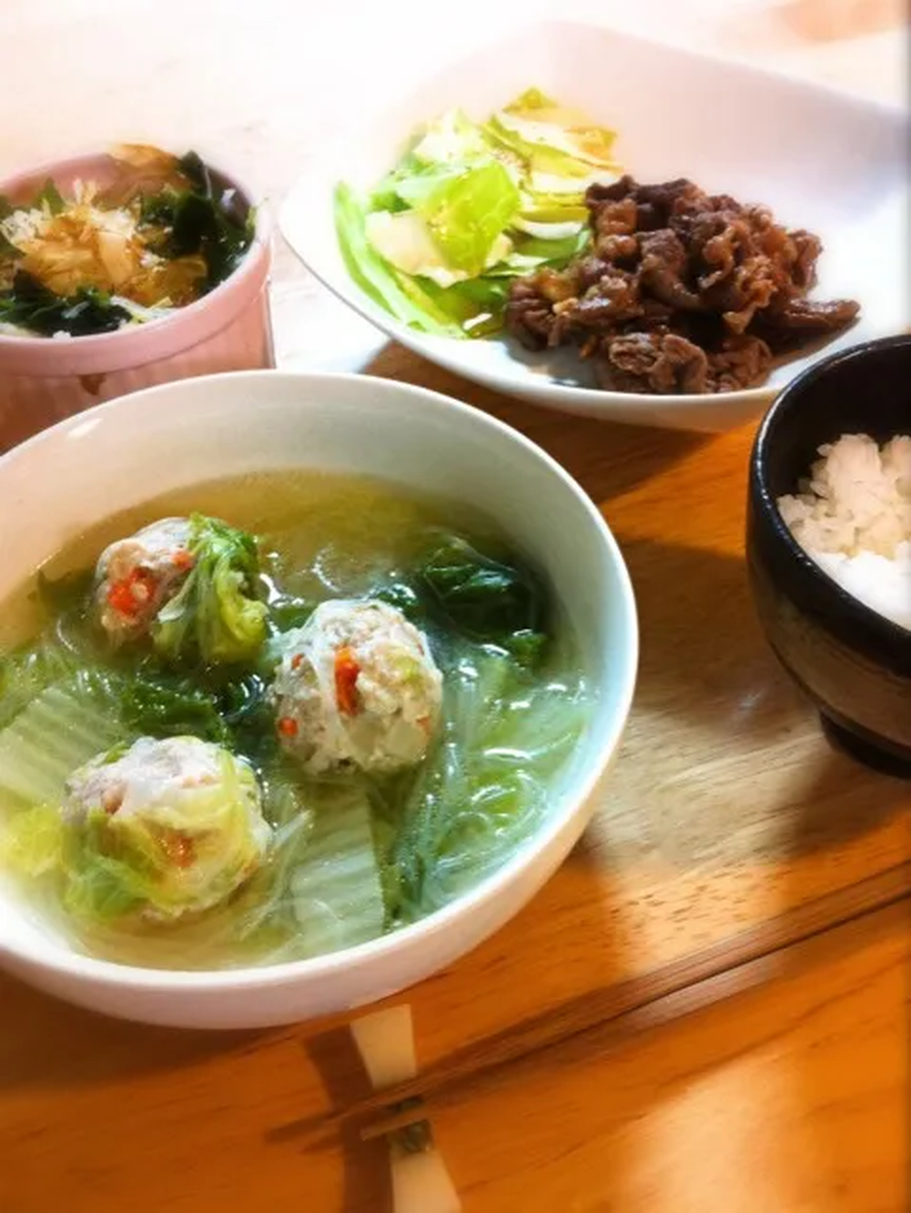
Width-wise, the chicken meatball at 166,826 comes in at 5 cm.
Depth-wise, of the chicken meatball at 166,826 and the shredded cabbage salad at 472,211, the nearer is the chicken meatball.
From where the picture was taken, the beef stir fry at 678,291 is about 60 cm away.
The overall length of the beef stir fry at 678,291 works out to 11 cm.
